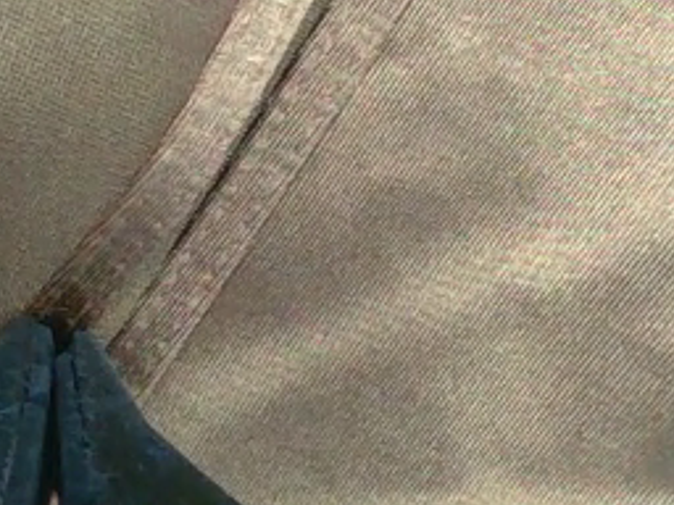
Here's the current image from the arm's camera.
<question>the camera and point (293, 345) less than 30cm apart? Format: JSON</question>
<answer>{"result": true}</answer>
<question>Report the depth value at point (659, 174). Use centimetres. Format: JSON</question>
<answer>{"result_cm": 15.1}</answer>
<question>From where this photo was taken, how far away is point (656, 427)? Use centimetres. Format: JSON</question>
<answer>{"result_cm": 16.0}</answer>
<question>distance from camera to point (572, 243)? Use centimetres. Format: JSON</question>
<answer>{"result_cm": 15.3}</answer>
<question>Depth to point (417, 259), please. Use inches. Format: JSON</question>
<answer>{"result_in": 5.9}</answer>
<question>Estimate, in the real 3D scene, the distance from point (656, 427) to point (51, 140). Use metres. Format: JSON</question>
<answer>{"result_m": 0.087}</answer>
